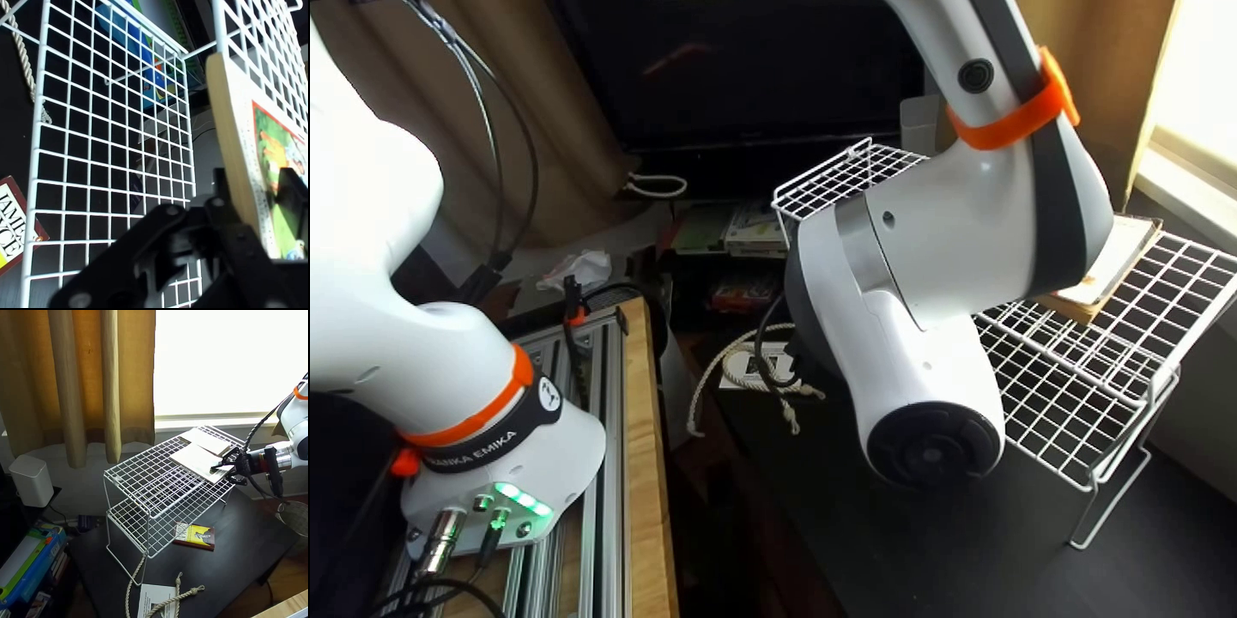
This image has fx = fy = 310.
When you look at this picture and think about how far things are from the camera, which would you say is nearer, the spot at pixel column 151, row 273 or the spot at pixel column 300, row 156? The spot at pixel column 151, row 273 is closer to the camera.
Give an estimate of the distance between the spot at pixel column 232, row 258 and the spot at pixel column 211, row 22. Report lengths in mm. Around 1039mm, point to point.
I'd like the distance from the camera to the spot at pixel column 281, row 73. Report lengths in mm. Looks like 297mm.
What's the straight distance from the spot at pixel column 151, row 273 over to the spot at pixel column 55, row 95 (mm)? Roughly 489mm in a straight line.
If you stretched a string from the spot at pixel column 300, row 156 straight to the spot at pixel column 281, row 73, how long would it be (mm)? Somewhere around 106mm.
How much distance separates the camera from the spot at pixel column 55, row 95 (mm)? Close to 545mm.
What's the distance to the spot at pixel column 169, row 239 from the camera position (mm)? About 111mm from the camera.
